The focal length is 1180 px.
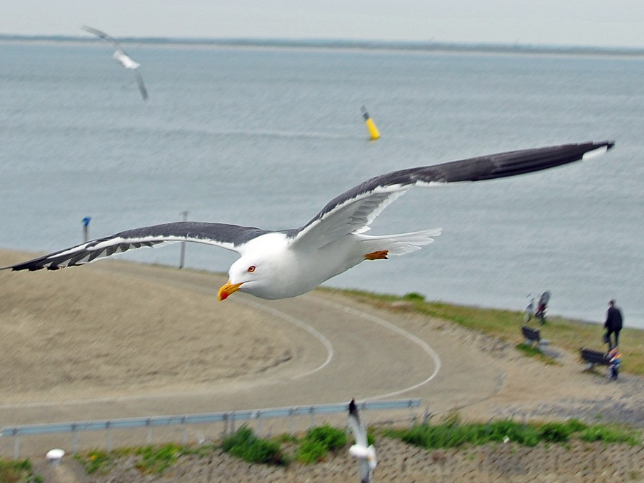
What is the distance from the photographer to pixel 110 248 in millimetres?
12920

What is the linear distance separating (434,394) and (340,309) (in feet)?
20.6

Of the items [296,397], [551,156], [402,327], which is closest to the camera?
[551,156]

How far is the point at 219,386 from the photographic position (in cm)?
2159

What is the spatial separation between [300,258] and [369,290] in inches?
1199

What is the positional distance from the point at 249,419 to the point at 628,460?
5.96 meters

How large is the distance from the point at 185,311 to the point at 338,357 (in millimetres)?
3325

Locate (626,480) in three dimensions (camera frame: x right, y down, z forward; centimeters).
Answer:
(467, 366, 1816)

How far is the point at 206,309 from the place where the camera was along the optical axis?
81.0ft

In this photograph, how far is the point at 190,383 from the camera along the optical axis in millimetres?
21583

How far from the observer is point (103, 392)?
20723 millimetres

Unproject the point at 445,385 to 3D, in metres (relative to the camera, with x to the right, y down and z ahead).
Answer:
(2.32, 2.70, 22.17)

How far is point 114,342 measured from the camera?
22425mm

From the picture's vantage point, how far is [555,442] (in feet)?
62.0

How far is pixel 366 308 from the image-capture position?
27811 millimetres

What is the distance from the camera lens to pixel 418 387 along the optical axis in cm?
2191

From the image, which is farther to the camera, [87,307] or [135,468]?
[87,307]

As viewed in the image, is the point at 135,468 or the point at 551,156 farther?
the point at 135,468

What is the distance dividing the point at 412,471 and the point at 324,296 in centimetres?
1154

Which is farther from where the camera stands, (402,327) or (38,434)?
(402,327)

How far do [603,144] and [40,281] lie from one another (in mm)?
16215

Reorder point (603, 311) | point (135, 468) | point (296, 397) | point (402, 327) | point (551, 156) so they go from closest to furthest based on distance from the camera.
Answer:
point (551, 156)
point (135, 468)
point (296, 397)
point (402, 327)
point (603, 311)

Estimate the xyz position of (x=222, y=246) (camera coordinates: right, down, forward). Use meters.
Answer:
(-1.02, 0.05, 12.10)
